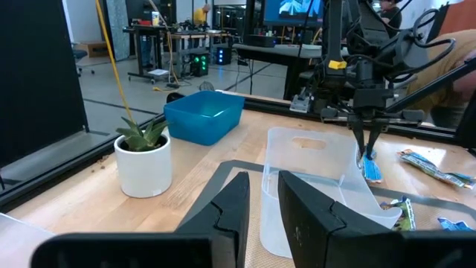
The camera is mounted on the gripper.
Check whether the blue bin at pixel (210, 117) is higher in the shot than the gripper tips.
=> Yes.
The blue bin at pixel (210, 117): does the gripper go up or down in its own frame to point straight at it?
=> Down.
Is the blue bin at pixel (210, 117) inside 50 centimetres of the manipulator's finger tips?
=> Yes.
